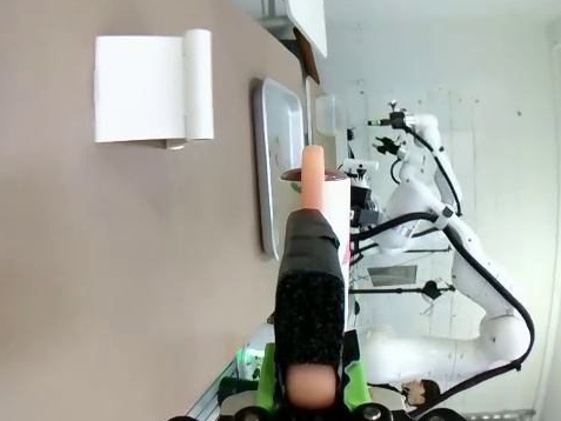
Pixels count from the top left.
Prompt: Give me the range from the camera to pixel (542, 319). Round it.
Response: approx. 134 inches

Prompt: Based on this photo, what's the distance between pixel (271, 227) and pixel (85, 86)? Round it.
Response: approx. 20 inches

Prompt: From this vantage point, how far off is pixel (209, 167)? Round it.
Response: approx. 24 inches

